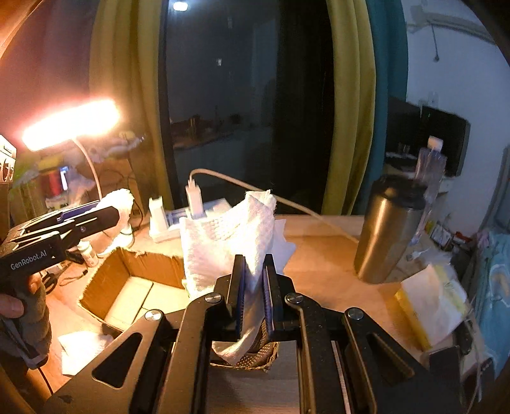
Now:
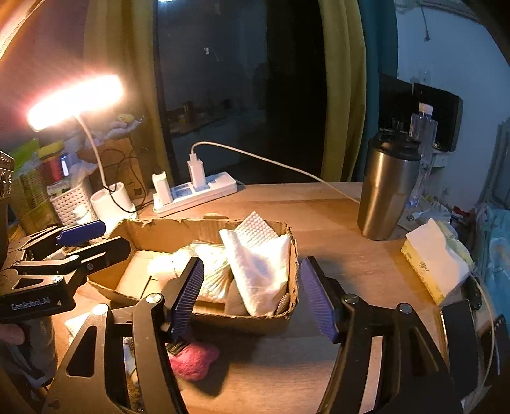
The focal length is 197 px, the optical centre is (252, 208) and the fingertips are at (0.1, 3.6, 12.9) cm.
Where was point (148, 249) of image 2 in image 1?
[141, 277]
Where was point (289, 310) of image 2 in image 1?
[268, 363]
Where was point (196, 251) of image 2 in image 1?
[186, 287]
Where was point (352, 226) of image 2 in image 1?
[348, 268]
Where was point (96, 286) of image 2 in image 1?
[88, 311]
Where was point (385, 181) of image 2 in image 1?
[385, 229]
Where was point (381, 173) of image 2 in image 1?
[381, 220]
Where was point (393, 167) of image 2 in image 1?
[394, 216]
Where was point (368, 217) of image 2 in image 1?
[365, 261]
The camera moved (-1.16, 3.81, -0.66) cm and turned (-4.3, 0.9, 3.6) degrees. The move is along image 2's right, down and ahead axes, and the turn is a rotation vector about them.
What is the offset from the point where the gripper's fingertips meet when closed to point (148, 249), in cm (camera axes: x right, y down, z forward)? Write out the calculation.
Match in image 1: (141, 277)
Lens distortion: too large to triangulate
Depth ≈ 29.7 cm
Right of the camera ≈ -17.6 cm
Down from the camera ≈ 7.1 cm
From the fingertips = (right, down, depth) - fingertips = (-17.6, 7.1, 29.7) - (0.1, 3.6, 12.9) = (-17.7, 3.5, 16.8) cm
If I closed now, would that point be between the fingertips? no
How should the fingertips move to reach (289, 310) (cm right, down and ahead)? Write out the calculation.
Match in image 1: (268, 363)
Lens distortion: too large to triangulate
Depth ≈ 14.9 cm
Right of the camera ≈ 3.2 cm
Down from the camera ≈ 8.7 cm
From the fingertips = (right, down, depth) - fingertips = (3.2, 8.7, 14.9) - (0.1, 3.6, 12.9) = (3.1, 5.1, 2.0) cm
If I closed now, would that point be between the fingertips? no
